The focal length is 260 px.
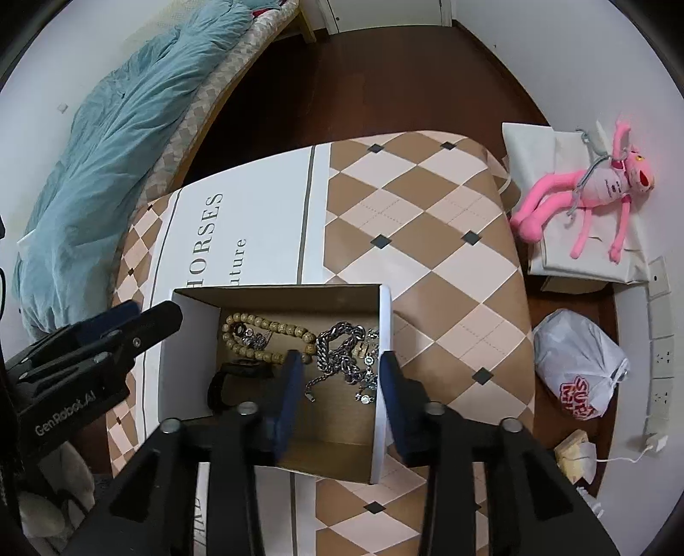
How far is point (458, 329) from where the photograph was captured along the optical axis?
0.194 metres

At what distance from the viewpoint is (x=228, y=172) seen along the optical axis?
314 millimetres

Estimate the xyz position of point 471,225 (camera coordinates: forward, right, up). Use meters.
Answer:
(0.213, 0.119, 0.059)

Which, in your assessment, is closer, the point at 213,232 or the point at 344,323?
the point at 344,323

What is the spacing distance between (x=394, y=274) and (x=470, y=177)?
0.435 ft

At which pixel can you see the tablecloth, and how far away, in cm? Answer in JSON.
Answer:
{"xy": [427, 256], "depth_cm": 21.7}

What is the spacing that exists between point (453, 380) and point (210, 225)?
312 millimetres

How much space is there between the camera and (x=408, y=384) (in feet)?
0.310

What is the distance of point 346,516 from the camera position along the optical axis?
0.169 m

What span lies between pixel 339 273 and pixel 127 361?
0.181 m

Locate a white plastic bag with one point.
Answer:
(576, 367)

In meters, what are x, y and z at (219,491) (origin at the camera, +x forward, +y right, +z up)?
(0.044, -0.029, -0.047)

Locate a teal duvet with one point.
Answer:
(107, 149)

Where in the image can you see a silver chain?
(342,347)

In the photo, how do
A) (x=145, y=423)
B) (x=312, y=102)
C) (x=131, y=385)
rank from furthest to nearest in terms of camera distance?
(x=312, y=102) → (x=131, y=385) → (x=145, y=423)

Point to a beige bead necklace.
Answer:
(265, 324)

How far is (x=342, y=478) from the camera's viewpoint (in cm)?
12.3

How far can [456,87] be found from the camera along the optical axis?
830 mm

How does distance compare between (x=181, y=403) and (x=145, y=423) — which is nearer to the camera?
(x=181, y=403)

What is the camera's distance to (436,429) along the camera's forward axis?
6.9 centimetres

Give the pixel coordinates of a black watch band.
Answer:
[231,377]

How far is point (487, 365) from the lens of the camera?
18.0 cm
